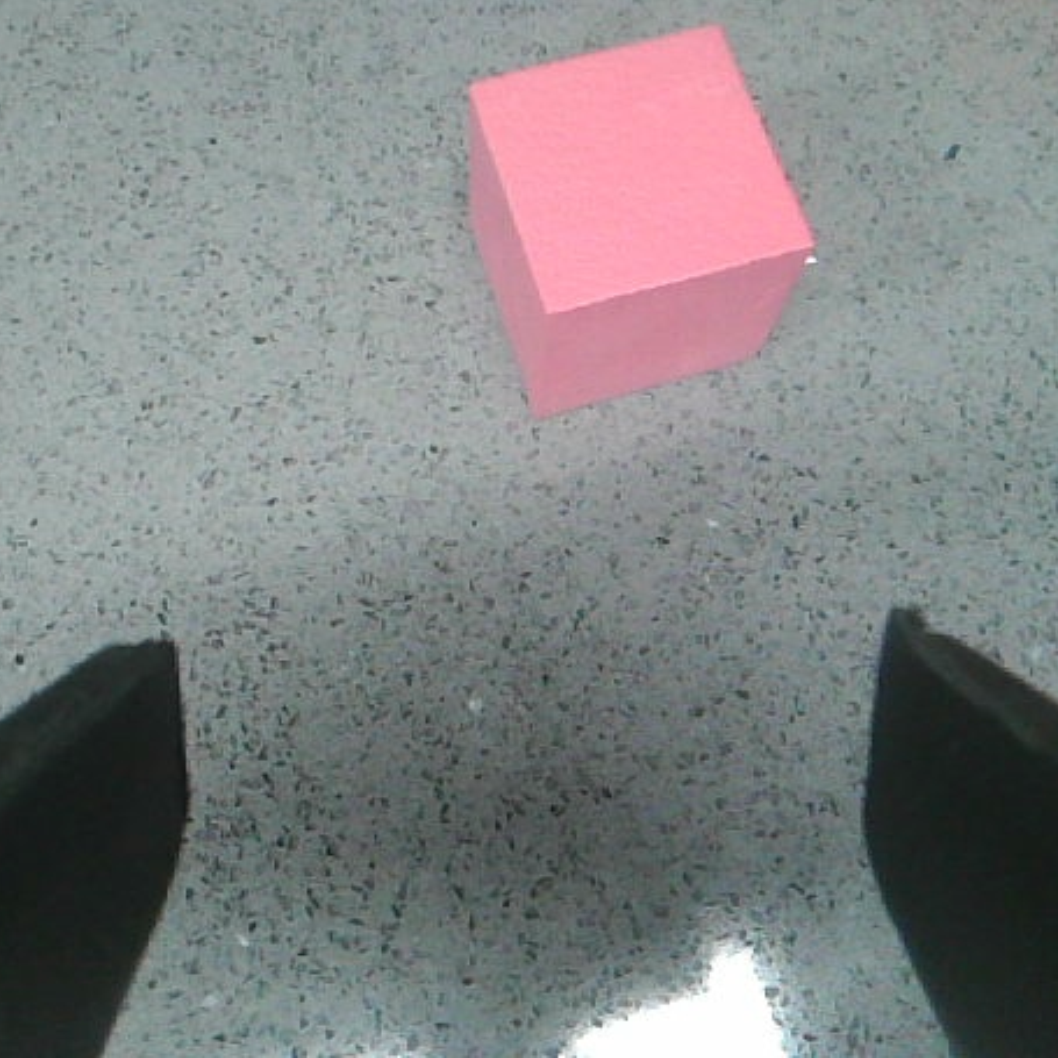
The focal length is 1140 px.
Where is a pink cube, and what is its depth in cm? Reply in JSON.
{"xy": [642, 233], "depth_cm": 23.9}
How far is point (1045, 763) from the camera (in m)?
0.08
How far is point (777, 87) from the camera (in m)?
0.32
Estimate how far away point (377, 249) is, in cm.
30.0
